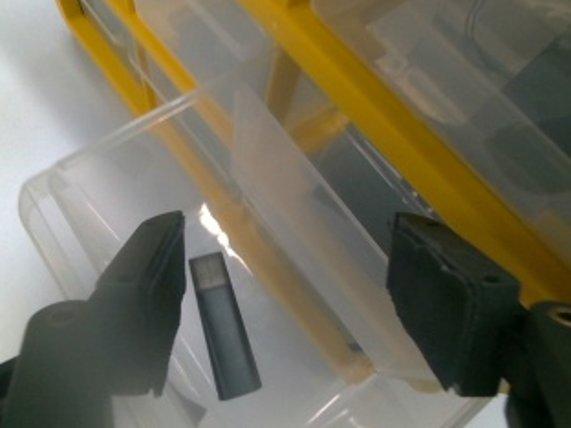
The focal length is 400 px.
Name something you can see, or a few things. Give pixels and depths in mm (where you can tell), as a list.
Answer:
- pulled-out clear drawer (130, 224)
- dark USB stick (224, 326): 165 mm

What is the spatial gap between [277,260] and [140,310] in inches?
9.08

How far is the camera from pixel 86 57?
1.152 feet

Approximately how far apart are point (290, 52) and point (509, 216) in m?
0.08

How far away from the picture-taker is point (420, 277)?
90mm

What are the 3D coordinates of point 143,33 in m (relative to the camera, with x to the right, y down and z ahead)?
(-0.084, -0.106, 0.228)

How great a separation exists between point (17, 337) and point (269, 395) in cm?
18.1

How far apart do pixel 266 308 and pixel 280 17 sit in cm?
21.9

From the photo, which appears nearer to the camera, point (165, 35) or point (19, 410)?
point (19, 410)

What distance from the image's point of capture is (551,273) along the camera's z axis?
0.10 meters

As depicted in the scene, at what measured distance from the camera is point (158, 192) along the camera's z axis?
0.32m

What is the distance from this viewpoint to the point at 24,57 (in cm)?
34.2

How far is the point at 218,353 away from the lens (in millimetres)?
162

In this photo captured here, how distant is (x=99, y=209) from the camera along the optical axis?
0.988 ft

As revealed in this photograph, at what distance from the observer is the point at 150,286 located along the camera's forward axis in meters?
0.07

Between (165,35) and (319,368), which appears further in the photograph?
(319,368)

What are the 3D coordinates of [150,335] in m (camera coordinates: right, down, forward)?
(-0.024, 0.022, 0.070)

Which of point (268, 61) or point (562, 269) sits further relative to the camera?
point (268, 61)
